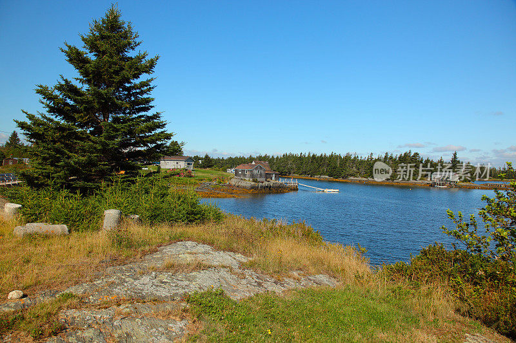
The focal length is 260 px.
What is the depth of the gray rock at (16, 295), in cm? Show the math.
Opposite edges: (7, 295), (24, 294)
Real size ≈ 30.8 cm
Size in pixels = √((24 - 7)² + (295 - 294)²) = 17 px
Distance from the camera = focal length × real size / size in pixels = 260 × 30.8 / 17 = 471.1 cm
